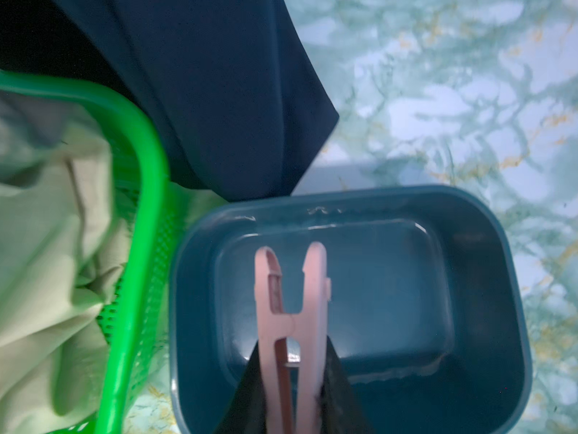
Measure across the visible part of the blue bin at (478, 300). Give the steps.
Real size: about 24.8 cm
Opposite edges: (171, 309), (522, 309)
Size in pixels = 522 - 171 = 351 px
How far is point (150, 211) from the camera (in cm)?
14.0
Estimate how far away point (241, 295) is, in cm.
23.4
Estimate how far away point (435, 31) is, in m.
0.281
